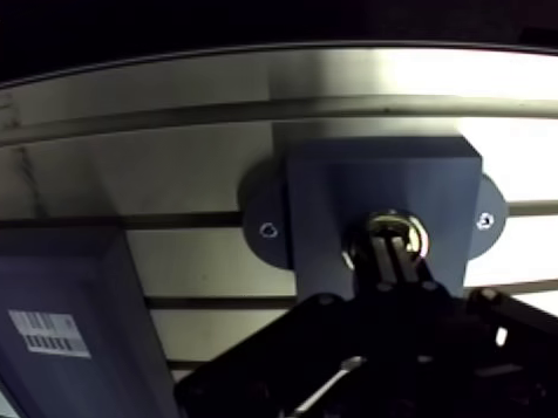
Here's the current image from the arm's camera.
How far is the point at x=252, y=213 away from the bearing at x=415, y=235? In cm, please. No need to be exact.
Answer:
around 7 cm
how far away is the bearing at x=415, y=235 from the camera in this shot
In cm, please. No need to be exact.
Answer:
around 17 cm
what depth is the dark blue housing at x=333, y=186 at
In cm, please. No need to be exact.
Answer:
around 17 cm
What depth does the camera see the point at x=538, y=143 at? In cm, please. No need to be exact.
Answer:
around 18 cm
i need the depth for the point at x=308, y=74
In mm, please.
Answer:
around 171 mm
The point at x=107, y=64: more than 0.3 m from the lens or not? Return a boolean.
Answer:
false
